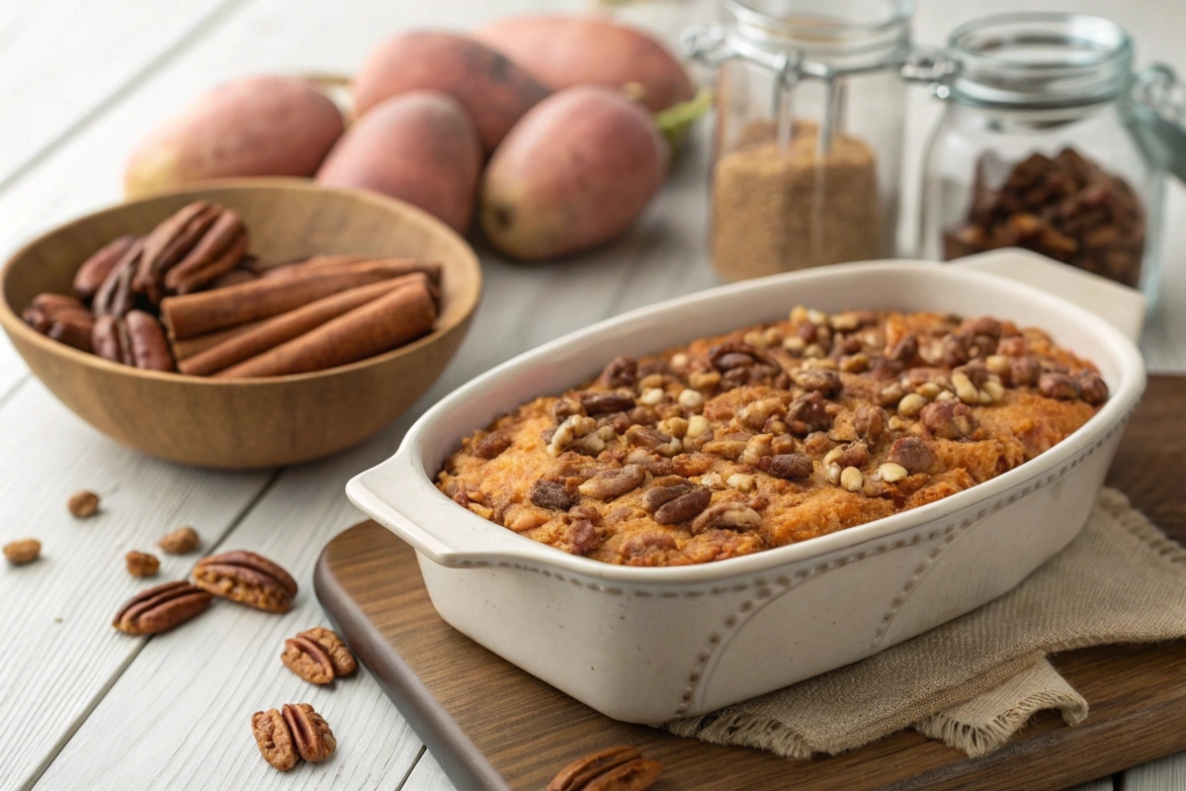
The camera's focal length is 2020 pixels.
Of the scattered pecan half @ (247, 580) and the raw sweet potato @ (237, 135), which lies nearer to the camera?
The scattered pecan half.
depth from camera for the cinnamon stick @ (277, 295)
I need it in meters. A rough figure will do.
0.73m.
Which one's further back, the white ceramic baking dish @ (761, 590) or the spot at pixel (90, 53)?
The spot at pixel (90, 53).
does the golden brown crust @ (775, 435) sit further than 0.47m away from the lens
Yes.
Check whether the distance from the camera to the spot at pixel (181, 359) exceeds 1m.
No.
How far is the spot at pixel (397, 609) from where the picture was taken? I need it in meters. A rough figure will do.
0.64m.
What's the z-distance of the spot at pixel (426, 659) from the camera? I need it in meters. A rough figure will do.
0.62m.
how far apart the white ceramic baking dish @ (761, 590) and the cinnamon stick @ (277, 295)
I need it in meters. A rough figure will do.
0.25m.
